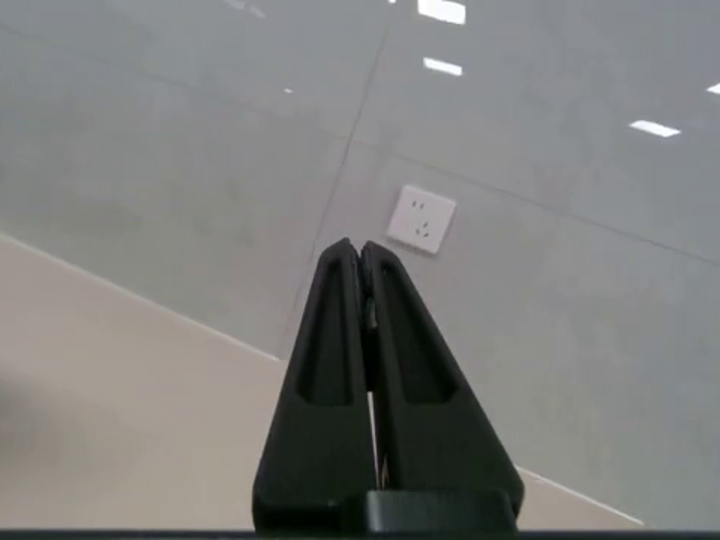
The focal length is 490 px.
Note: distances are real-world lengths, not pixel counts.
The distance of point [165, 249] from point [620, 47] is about 72.4 cm.
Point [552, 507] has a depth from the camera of 68.4 cm.
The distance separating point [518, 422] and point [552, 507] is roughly 11.6 cm.
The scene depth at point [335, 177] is 72.2 cm.
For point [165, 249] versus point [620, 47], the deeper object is point [165, 249].
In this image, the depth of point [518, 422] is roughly 72.5 cm.
